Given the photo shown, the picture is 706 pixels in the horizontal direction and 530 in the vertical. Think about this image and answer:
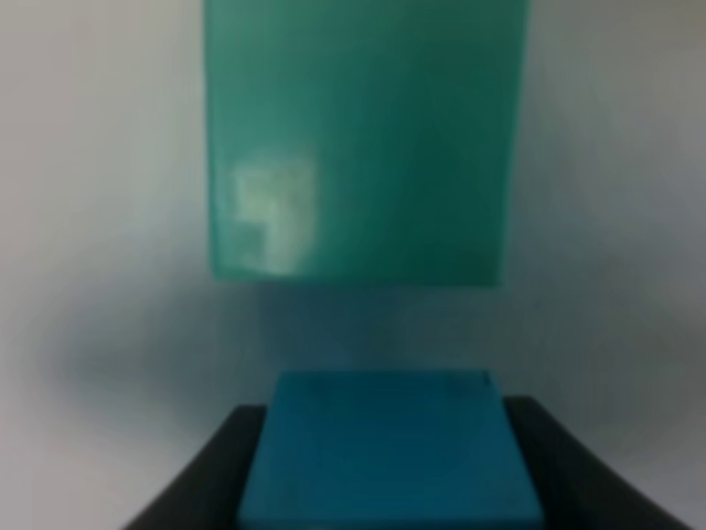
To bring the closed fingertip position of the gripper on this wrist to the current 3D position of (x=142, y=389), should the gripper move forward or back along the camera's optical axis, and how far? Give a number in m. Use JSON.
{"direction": "forward", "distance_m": 0.023}

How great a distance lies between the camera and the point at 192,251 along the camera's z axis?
13.5 cm

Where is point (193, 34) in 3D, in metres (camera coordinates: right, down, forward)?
(-0.029, -0.044, 0.125)

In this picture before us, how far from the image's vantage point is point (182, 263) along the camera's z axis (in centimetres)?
13.6

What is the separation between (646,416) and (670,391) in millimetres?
29

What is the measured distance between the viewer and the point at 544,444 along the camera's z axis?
0.105 metres

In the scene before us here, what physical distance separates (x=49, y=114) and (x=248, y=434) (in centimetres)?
7.4

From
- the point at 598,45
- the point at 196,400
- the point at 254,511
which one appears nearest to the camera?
the point at 254,511

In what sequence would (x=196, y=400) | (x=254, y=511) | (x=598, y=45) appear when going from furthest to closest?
(x=196, y=400) > (x=598, y=45) > (x=254, y=511)

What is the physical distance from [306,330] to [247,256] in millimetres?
41

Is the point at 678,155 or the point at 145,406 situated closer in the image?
the point at 678,155

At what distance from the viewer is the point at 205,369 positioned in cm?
14.1

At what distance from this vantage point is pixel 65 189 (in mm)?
134

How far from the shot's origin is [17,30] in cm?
12.8

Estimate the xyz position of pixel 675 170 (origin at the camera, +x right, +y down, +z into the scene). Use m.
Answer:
(0.059, -0.018, 0.122)

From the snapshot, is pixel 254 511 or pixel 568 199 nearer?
pixel 254 511

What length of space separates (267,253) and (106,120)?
0.055 meters

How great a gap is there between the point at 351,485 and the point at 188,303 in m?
0.058

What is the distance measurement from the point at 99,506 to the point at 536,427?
69 mm

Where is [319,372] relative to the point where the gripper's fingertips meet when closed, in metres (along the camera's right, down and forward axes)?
(-0.011, -0.011, 0.006)

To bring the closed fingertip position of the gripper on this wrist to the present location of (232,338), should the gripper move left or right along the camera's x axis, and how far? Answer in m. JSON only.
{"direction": "left", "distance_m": 0.029}

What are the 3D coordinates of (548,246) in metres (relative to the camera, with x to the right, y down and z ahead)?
(0.038, -0.004, 0.127)

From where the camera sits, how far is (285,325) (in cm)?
13.7

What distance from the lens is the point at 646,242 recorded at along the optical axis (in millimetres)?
125

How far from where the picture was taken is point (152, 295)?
0.138 metres

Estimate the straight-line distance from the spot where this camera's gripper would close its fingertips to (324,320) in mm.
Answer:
27

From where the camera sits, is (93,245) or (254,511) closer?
(254,511)
